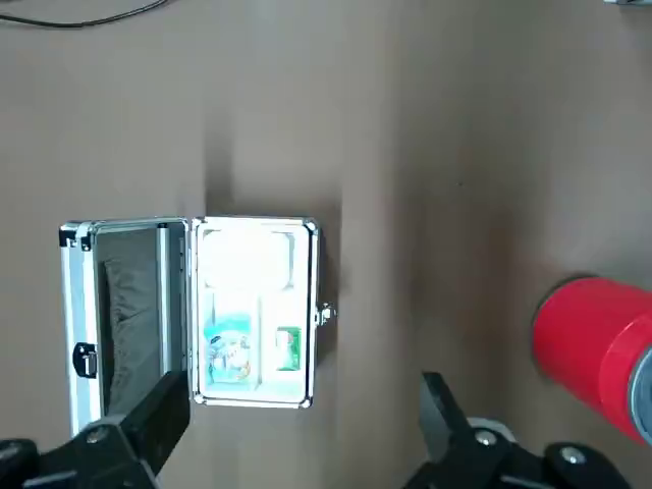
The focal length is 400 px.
how about the silver case located at (249, 311), is it farther than 83 centimeters from the camera Nope
Give me the direct distance from the spot at (356, 391) to the silver case located at (249, 311). I need it in centimeters. No need to be exact. Roughly 24 centimeters
Which has the larger depth value, the spot at (459, 413) or the spot at (356, 391)? The spot at (356, 391)
I'd like the distance from the camera to the spot at (330, 357). I need it in centimeters. No need to be exact. Roughly 64 centimeters
Estimate the distance from the camera to the spot at (499, 290). I need it in centimeters. No need to be exact. Roughly 62 centimeters
